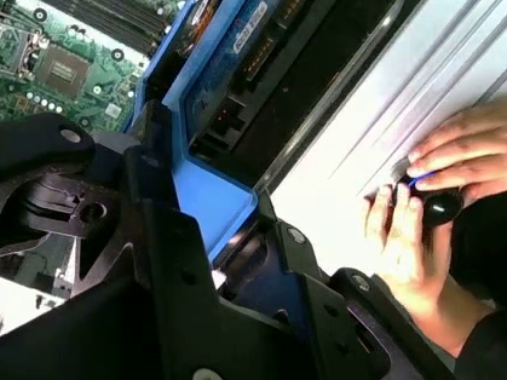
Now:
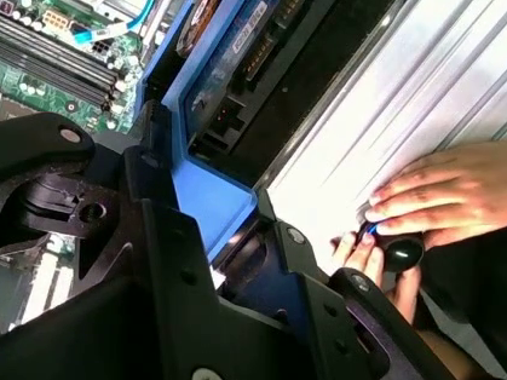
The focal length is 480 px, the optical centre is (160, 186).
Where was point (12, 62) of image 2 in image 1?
[62, 7]
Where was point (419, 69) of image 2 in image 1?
[463, 20]
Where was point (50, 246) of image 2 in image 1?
hidden
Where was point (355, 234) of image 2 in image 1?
[391, 189]
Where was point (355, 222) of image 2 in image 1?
[391, 178]
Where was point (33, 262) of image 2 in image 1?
hidden
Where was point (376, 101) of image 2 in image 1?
[419, 53]
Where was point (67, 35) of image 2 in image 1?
out of view
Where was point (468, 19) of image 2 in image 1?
out of view
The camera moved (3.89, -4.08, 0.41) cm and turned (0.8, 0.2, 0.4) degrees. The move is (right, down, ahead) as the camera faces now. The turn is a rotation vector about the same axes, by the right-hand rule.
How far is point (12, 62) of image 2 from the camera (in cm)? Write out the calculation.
In image 1: (62, 7)
Lens distortion: small
Corrected for the turn = (62, 7) rotated by (-0.8, -0.2, -0.4) degrees = (60, 15)
Parallax in x = 60 − 12 = 48 px
Pixels from centre = 60 − 160 = -100 px
Depth = (focal length × move right − pixels from centre × move ahead) / parallax = (480 × 3.89 − (-100) × 0.41) / 48 = (1867.2 − (-41)) / 48 = 1908.2 / 48 = 39.8 cm
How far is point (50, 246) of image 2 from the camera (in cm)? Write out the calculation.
In image 1: hidden, so can't triangulate
Depth by eye ≈ 51.0 cm
